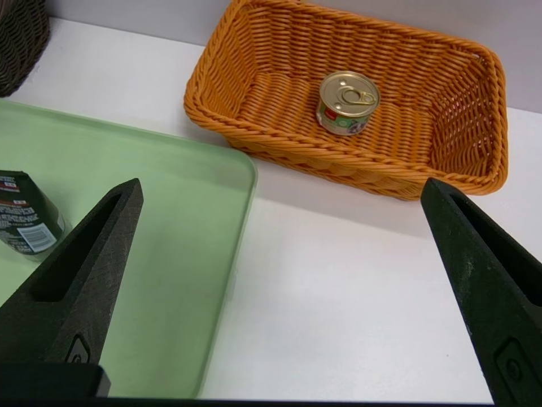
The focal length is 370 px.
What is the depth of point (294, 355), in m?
0.32
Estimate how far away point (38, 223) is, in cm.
29.0
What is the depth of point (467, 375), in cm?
31.5
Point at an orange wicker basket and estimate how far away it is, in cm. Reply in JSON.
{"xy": [282, 41], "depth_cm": 43.7}
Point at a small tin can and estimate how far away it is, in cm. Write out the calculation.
Position in the image: (350, 98)
Opposite edges: (341, 135), (354, 72)
Size in pixels = sqrt((354 - 341)**2 + (135 - 72)**2) = 64 px
Physical size ~ 7.5 cm
Depth = focal length * physical size / size in pixels = 370 * 7.5 / 64 = 43.4 cm
